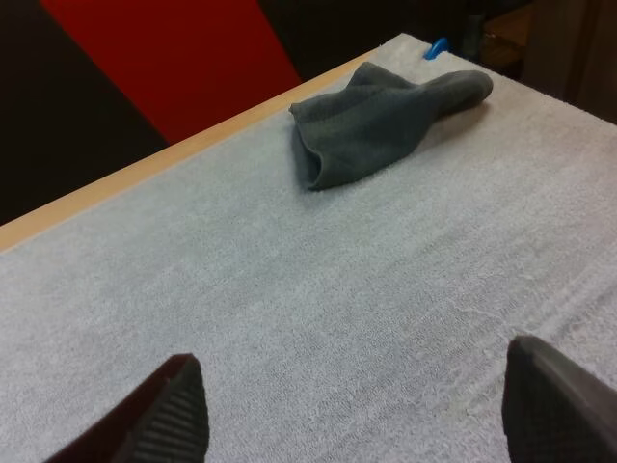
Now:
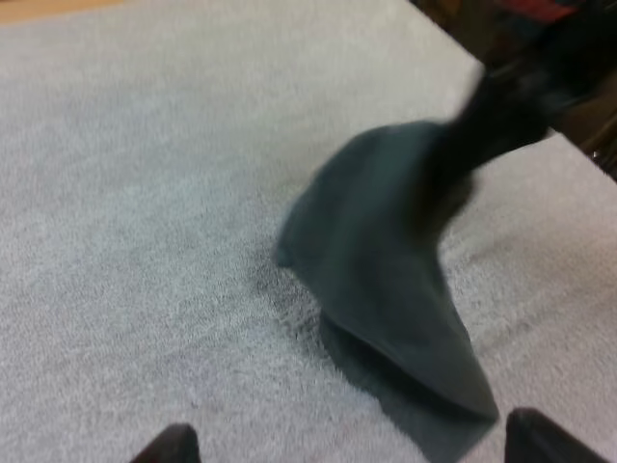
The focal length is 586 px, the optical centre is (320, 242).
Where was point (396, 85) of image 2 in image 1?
[487, 191]
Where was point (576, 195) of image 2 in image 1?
out of view
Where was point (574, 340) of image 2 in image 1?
out of view
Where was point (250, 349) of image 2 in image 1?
out of view
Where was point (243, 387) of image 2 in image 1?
out of view
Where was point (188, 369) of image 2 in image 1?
out of view
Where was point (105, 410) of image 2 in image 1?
out of view
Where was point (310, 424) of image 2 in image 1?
out of view
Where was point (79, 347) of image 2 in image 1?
out of view
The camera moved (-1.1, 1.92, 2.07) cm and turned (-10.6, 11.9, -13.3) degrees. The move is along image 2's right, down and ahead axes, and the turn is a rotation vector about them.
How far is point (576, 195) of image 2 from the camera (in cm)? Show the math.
In image 1: out of view, so can't triangulate
Estimated depth ≈ 55.6 cm
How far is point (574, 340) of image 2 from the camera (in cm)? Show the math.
In image 1: out of view, so can't triangulate
Estimated depth ≈ 45.8 cm
